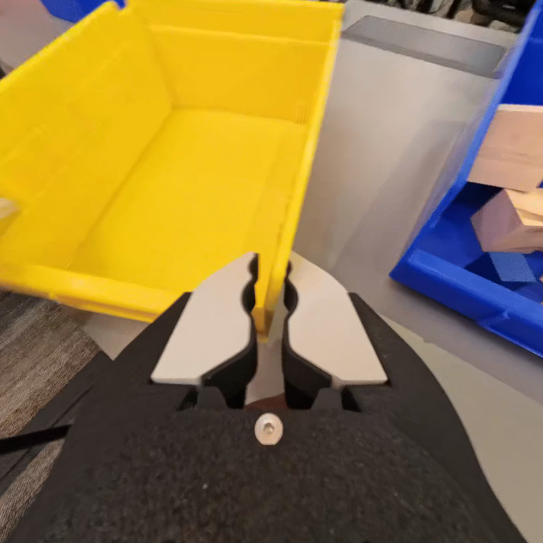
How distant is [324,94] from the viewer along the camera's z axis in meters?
0.145

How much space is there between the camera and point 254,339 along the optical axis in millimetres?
75

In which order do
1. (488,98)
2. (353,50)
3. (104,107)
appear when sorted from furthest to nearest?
(353,50) > (104,107) > (488,98)

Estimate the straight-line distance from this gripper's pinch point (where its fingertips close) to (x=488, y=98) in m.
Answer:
0.200

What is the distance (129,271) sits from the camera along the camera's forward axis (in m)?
0.199

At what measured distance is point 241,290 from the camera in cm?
9.5

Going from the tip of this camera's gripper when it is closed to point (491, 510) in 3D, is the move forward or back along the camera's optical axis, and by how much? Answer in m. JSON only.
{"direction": "back", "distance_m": 0.101}

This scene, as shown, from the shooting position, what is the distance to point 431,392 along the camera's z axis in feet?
0.198

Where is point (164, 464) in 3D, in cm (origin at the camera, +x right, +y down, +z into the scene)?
(-2.1, 3.7, 4.4)

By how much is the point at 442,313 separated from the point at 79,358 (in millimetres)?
1085

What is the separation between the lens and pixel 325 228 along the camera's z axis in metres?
0.222

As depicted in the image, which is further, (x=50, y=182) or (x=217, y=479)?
(x=50, y=182)

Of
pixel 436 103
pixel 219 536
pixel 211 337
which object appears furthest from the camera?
pixel 436 103

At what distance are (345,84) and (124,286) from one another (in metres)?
0.402

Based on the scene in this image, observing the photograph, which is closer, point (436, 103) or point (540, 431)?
point (540, 431)

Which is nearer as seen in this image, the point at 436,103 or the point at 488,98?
the point at 488,98

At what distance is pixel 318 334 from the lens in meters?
0.076

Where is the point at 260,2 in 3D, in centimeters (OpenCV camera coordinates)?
(-1.0, -24.4, 20.6)

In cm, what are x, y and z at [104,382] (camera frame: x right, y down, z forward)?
(-4.5, 3.0, 6.2)

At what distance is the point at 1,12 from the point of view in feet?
1.849

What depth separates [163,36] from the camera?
24.0cm

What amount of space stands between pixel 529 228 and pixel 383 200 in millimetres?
110

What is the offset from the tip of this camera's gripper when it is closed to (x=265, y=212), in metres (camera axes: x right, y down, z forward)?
(-0.005, -0.048, 0.080)

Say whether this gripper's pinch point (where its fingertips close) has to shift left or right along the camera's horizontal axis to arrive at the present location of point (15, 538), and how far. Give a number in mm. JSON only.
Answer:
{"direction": "left", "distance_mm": 43}

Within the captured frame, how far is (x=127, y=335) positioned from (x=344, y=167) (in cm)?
27.1

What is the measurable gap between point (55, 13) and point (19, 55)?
19.3 centimetres

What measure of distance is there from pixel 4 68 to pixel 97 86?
399 millimetres
